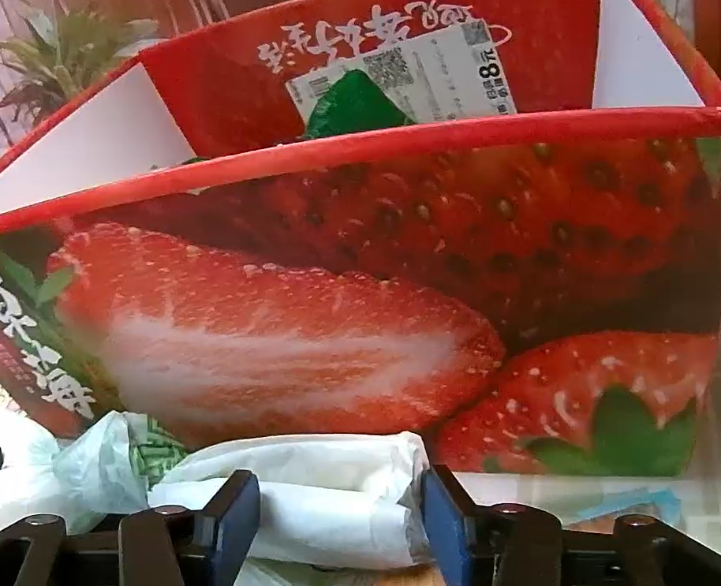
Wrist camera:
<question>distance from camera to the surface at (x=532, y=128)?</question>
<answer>approximately 110 mm</answer>
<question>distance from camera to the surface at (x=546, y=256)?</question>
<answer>approximately 130 mm</answer>
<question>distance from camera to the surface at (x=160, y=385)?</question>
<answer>approximately 211 mm</answer>
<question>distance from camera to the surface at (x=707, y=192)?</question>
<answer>approximately 107 mm</answer>
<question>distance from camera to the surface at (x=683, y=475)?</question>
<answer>approximately 173 mm</answer>
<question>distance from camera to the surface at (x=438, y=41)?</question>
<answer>approximately 314 mm</answer>
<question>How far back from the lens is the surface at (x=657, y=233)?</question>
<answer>approximately 117 mm</answer>
